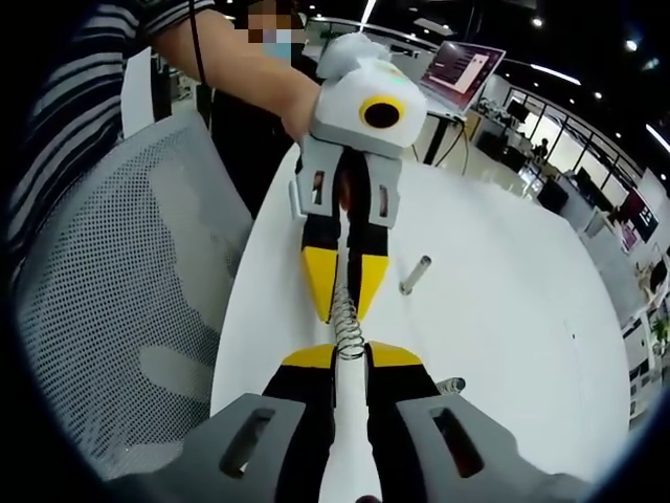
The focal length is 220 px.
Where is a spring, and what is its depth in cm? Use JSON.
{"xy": [350, 343], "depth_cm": 12.5}
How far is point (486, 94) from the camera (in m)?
3.454
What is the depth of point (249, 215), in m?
0.287
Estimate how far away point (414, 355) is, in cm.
8.8
